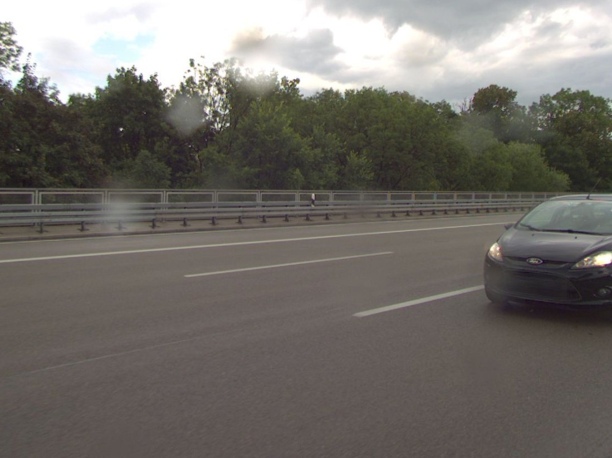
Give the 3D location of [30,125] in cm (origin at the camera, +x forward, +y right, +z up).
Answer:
(2537, -1337, 479)

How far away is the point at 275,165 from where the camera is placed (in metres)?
30.5

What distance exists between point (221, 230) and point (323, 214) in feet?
29.4

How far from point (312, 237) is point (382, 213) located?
12344 millimetres

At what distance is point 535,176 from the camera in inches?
2508

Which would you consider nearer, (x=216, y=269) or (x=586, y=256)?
(x=586, y=256)

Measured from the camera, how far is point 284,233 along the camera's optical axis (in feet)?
60.9

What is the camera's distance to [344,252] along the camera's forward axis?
13.2m

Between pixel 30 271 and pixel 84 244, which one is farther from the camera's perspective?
pixel 84 244

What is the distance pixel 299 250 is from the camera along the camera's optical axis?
1348cm

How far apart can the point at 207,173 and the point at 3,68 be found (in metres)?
14.7

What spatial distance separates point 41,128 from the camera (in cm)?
2564

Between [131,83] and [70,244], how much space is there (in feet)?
113

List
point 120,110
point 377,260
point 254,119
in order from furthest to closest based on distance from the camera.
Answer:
1. point 120,110
2. point 254,119
3. point 377,260

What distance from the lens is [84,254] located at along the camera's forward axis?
1185cm

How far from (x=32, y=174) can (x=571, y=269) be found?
2071 centimetres

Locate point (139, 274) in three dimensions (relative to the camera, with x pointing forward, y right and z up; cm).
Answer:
(924, -283, -75)

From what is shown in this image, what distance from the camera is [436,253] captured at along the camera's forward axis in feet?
43.6

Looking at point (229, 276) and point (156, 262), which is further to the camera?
point (156, 262)

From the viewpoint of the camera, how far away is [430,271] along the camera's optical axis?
10388mm

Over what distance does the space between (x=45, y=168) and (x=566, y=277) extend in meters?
23.9

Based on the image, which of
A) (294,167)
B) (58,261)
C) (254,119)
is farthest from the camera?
(254,119)

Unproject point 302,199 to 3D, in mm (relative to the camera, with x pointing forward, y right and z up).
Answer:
(29551, -251, 1519)
